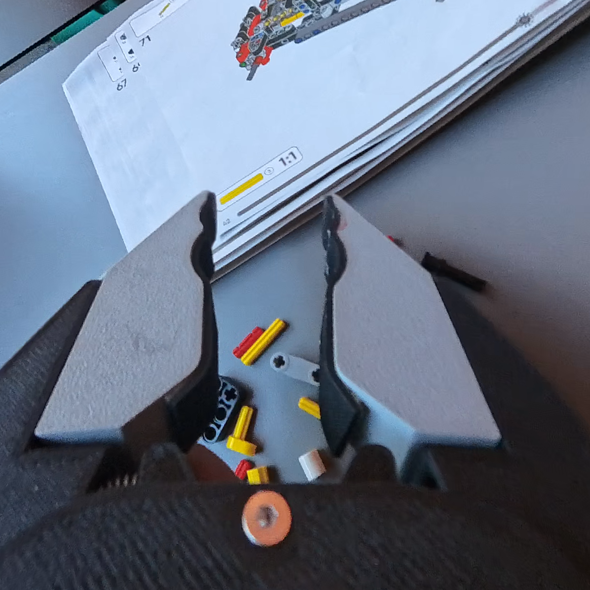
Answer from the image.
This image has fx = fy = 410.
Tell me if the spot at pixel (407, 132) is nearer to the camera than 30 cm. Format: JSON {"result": true}
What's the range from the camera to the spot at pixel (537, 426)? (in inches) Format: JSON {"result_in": 2.8}
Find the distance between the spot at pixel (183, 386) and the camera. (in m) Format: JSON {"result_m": 0.072}
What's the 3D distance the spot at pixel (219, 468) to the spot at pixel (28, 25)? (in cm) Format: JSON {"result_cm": 35.0}
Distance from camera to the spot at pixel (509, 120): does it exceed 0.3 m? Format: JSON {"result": false}
